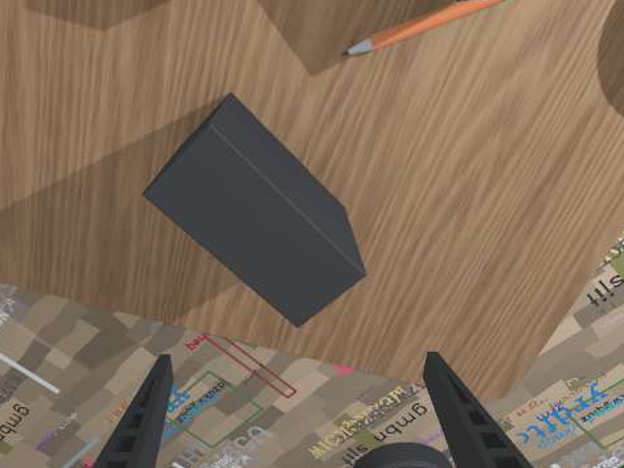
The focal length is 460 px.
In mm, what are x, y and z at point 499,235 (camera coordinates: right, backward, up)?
(122, -313, -1)

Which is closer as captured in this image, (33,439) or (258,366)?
(258,366)

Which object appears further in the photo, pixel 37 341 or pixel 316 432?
pixel 316 432

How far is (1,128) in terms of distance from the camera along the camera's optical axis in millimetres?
262

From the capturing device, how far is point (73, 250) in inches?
11.77

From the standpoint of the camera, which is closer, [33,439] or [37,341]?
[37,341]

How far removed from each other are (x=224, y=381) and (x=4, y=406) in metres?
0.188

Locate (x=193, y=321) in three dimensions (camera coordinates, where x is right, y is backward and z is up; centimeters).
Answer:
(-8.8, -32.9, -6.5)

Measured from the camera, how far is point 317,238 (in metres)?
0.208

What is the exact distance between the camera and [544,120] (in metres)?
0.282

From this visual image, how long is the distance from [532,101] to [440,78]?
0.055m

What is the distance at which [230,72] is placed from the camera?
257 millimetres

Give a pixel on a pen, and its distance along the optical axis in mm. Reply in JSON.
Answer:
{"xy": [422, 24], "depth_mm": 247}

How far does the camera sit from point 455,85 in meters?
0.270

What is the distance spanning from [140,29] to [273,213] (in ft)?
0.447

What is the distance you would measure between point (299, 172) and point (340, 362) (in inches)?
6.52

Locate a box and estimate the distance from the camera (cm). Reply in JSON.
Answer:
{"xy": [259, 213], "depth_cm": 20.1}

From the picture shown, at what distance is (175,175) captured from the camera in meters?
0.191

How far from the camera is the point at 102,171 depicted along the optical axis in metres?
0.277
